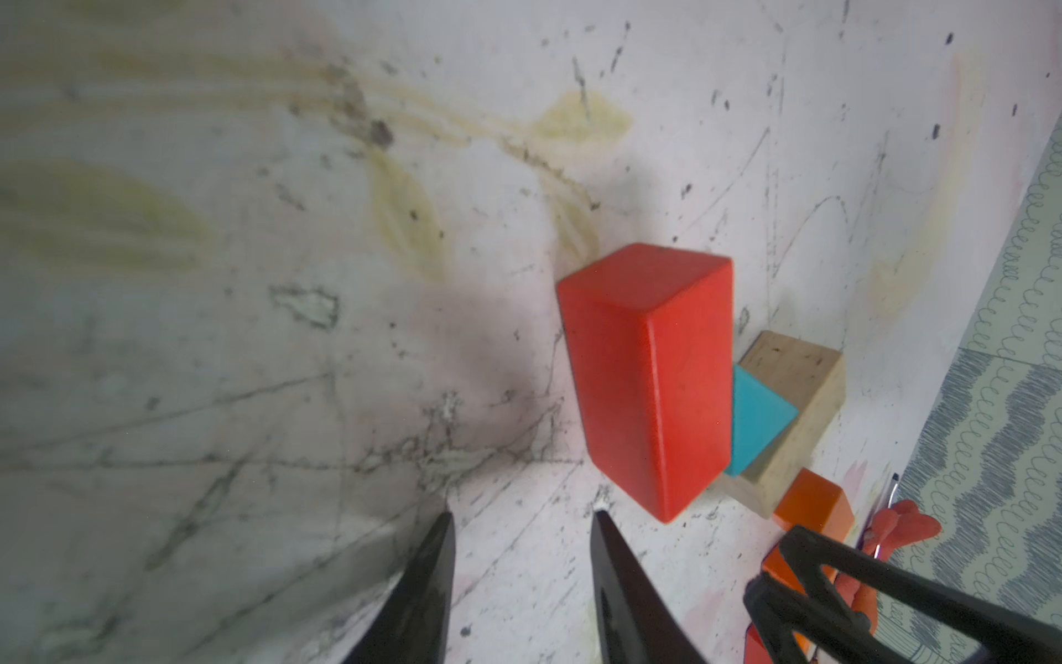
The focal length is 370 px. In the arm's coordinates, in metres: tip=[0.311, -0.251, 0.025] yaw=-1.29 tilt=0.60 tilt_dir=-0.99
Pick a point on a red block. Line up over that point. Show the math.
Red block: at (647, 305)
Going straight down, the gripper lands at: (501, 505)
Error right in the picture ~ 0.018 m
Error up in the picture ~ 0.057 m
Picture right, in the arm's axes = (cos(yaw), sin(yaw)) = (cos(-1.29), sin(-1.29)) = (0.277, -0.961)
Picture up, in the arm's axes = (-sin(yaw), cos(yaw)) = (0.961, 0.277)
Move = error right * picture right + error up * picture up = 0.018 * (0.277, -0.961) + 0.057 * (0.961, 0.277) = (0.060, -0.002) m
Target = tip + move = (0.311, -0.251) + (0.060, -0.002) = (0.371, -0.253) m
Length of the move = sqrt(0.060**2 + (-0.002)**2) = 0.060 m
Already lined up (within 0.02 m)? 0.060 >= 0.02, so no
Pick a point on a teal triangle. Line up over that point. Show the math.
Teal triangle: at (765, 413)
Going straight down, the gripper lands at: (501, 505)
Error right in the picture ~ 0.076 m
Error up in the picture ~ 0.017 m
Picture right, in the arm's axes = (cos(yaw), sin(yaw)) = (cos(-1.29), sin(-1.29)) = (0.277, -0.961)
Picture up, in the arm's axes = (-sin(yaw), cos(yaw)) = (0.961, 0.277)
Move = error right * picture right + error up * picture up = 0.076 * (0.277, -0.961) + 0.017 * (0.961, 0.277) = (0.037, -0.068) m
Target = tip + move = (0.311, -0.251) + (0.037, -0.068) = (0.348, -0.319) m
Length of the move = sqrt(0.037**2 + (-0.068)**2) = 0.077 m
Already lined up (within 0.02 m)? 0.077 >= 0.02, so no
